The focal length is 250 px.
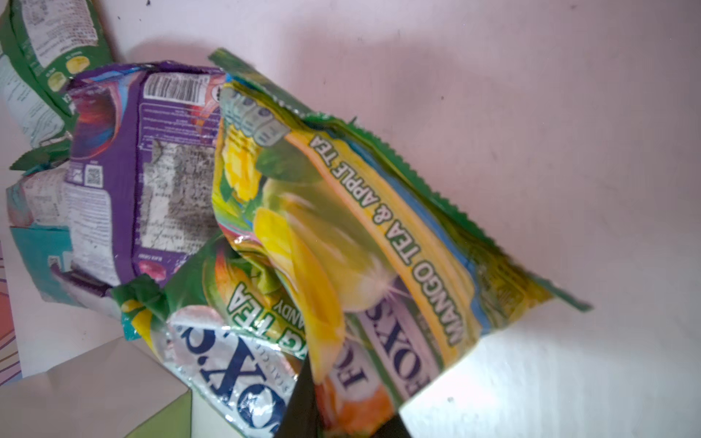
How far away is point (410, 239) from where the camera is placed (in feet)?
0.213

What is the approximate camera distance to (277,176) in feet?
0.245

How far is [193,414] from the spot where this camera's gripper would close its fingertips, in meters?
0.205

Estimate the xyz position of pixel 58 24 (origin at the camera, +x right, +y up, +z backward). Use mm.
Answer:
(-223, 145, -196)

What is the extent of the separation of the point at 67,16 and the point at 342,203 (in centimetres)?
29.4

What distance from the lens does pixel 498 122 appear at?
95 mm

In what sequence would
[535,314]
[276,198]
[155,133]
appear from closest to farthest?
1. [276,198]
2. [535,314]
3. [155,133]

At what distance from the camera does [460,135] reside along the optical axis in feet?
0.330

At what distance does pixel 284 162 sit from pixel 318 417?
6.5cm

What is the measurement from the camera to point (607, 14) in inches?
3.15

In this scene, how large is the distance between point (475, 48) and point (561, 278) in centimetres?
8.8

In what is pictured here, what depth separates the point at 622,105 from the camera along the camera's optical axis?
0.264 ft

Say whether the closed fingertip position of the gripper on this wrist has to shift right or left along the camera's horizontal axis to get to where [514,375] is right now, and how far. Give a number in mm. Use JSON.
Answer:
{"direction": "right", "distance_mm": 73}

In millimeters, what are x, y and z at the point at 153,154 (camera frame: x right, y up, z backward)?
(-106, 34, -141)

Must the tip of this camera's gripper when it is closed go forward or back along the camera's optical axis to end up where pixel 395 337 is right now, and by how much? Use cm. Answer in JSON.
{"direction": "back", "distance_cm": 3.6}

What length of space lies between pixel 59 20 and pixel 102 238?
7.23 inches

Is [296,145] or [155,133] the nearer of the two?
[296,145]

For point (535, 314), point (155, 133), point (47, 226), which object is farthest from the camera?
point (47, 226)

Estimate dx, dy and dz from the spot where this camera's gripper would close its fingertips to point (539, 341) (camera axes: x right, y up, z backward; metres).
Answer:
(0.079, 0.005, -0.002)

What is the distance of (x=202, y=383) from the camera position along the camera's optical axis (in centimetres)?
8.9

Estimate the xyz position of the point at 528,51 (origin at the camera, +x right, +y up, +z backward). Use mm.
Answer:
(69, 57, -89)

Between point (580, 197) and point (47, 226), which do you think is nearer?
point (580, 197)

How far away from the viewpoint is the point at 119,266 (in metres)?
0.152

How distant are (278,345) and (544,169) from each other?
11.3cm

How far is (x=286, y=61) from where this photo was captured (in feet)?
0.435

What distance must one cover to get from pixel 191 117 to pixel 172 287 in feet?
0.298

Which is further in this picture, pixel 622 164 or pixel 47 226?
pixel 47 226
